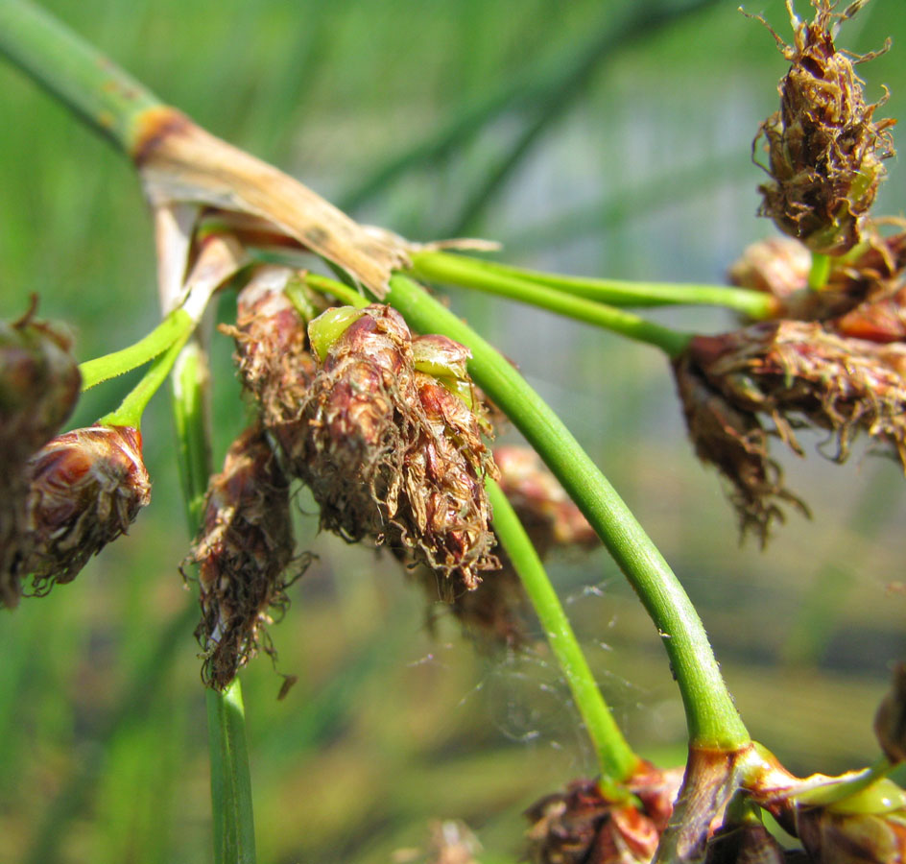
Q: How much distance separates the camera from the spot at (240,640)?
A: approximately 1.6 inches
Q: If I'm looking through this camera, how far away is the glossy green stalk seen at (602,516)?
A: approximately 1.5 inches
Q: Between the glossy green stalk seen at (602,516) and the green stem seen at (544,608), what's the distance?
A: approximately 0.4 inches
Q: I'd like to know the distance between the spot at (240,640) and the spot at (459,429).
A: approximately 0.4 inches
